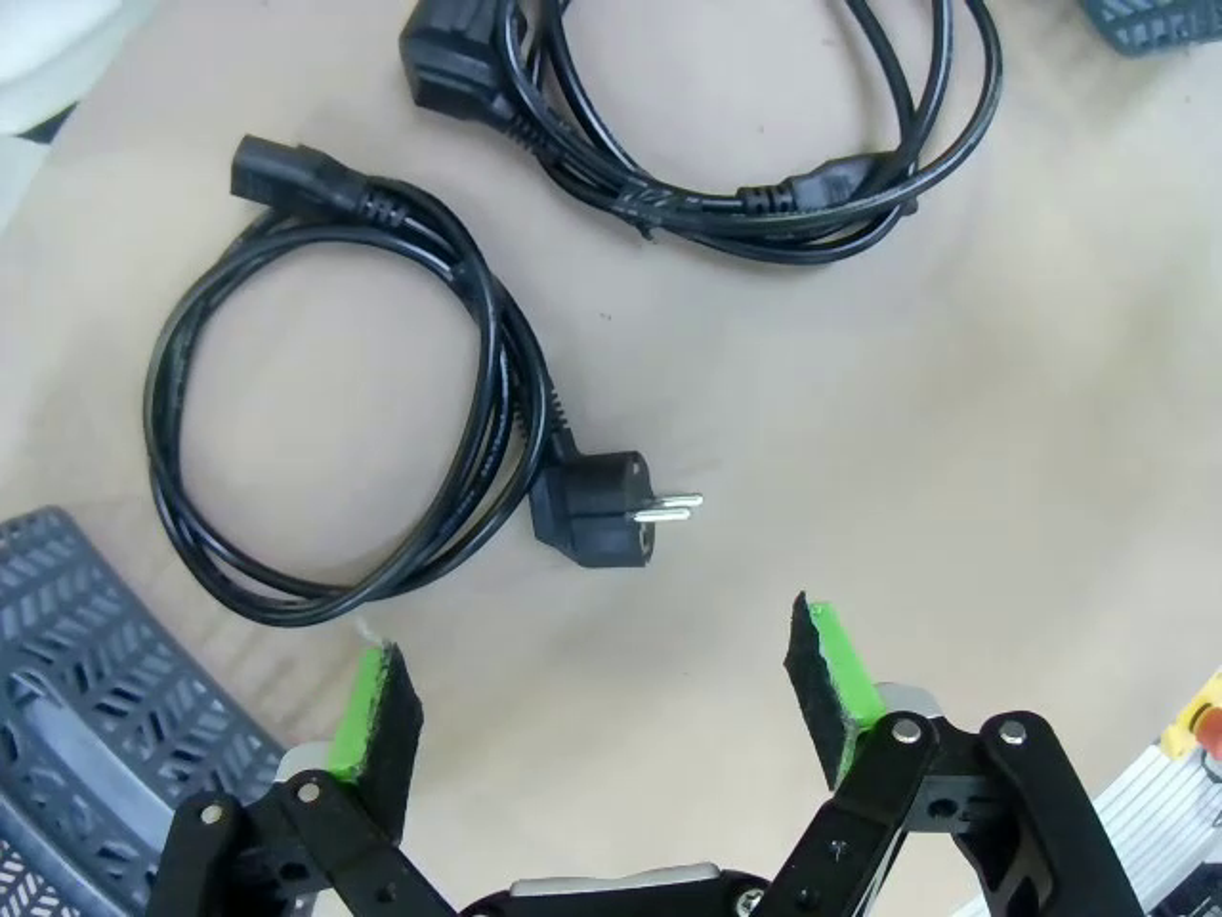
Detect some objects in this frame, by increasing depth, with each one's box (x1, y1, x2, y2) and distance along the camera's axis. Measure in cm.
- coiled black power cable: [401, 0, 1002, 266], 17.3 cm
- gray plastic basket: [0, 508, 283, 917], 18.8 cm
- coiled black power cable: [143, 138, 552, 627], 21.8 cm

